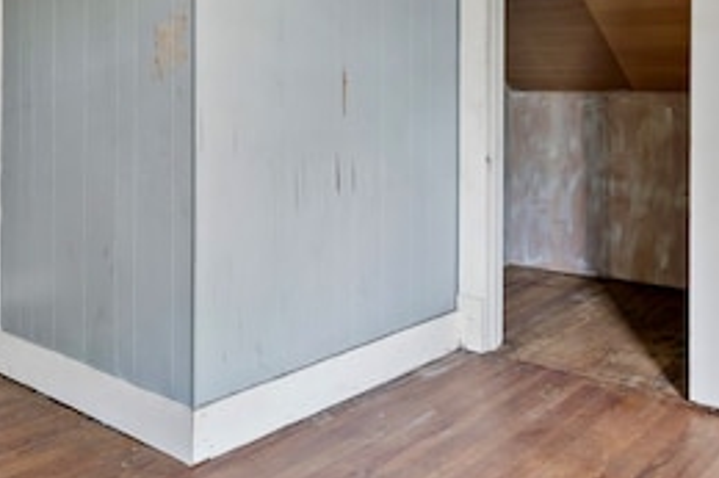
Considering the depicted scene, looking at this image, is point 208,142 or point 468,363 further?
point 468,363

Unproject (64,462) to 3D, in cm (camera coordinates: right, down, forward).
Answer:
(-94, 69, 262)

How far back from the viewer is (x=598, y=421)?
10.5 ft

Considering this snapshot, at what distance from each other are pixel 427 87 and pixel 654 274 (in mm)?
2485

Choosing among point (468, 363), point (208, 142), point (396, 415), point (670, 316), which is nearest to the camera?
point (208, 142)

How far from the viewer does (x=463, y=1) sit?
3729 mm

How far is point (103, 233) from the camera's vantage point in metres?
2.86

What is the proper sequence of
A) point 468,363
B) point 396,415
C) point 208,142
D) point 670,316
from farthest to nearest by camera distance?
point 670,316, point 468,363, point 396,415, point 208,142

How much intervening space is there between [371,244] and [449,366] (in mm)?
692

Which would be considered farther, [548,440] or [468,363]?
[468,363]

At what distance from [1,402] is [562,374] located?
2.26 meters

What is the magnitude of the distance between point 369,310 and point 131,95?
1296 millimetres

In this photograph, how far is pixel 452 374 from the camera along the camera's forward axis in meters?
3.61

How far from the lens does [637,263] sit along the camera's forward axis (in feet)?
18.0

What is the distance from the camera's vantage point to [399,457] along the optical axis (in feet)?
9.24

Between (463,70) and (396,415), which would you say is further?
(463,70)

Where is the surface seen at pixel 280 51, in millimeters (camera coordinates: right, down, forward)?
(-280, -658, 2811)

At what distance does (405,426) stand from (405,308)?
65cm

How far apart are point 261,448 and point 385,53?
158 centimetres

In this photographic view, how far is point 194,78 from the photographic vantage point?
252 centimetres

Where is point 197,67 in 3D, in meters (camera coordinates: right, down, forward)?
(-0.51, -0.54, 2.51)

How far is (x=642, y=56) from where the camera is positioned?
498 cm

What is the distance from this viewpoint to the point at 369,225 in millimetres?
3341
